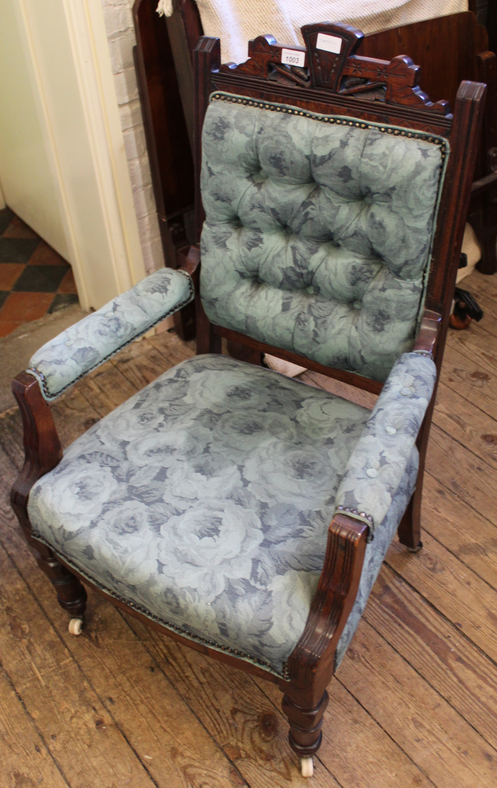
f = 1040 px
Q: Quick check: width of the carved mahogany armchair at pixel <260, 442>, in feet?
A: ~2.0 feet.
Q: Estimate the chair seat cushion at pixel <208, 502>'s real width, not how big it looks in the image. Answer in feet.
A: ~1.9 feet.
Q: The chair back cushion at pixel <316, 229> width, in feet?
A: ~1.6 feet.
